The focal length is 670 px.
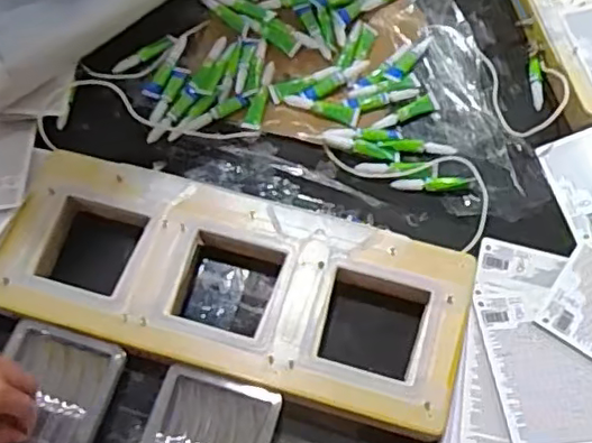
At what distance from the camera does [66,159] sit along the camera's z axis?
0.664m

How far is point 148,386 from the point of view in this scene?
59.6 centimetres

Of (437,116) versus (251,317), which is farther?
(437,116)

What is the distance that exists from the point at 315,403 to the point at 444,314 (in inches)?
5.39

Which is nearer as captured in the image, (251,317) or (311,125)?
(251,317)

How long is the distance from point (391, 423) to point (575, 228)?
0.902ft

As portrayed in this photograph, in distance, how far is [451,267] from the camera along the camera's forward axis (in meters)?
0.606

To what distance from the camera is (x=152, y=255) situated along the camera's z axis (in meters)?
0.612

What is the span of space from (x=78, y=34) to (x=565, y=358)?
22.84 inches

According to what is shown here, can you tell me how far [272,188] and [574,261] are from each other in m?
0.302

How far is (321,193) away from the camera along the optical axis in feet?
2.252

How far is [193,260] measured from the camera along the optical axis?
61.9 centimetres

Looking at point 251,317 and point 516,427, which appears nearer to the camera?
point 516,427

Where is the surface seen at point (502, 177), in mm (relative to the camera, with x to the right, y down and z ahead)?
(213, -45, 691)

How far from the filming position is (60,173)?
651 millimetres

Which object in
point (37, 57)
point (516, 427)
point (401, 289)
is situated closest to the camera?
point (516, 427)

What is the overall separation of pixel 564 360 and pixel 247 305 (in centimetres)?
28.8

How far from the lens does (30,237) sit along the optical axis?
24.46 inches

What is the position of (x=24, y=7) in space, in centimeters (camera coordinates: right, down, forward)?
(-27.7, -21.8, 68.1)

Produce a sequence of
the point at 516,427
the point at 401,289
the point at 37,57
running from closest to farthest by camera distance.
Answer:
1. the point at 516,427
2. the point at 401,289
3. the point at 37,57

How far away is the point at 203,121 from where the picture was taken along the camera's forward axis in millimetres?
712

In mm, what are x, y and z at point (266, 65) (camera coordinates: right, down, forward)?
(-32, -171, 735)

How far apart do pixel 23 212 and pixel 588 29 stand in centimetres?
61.2
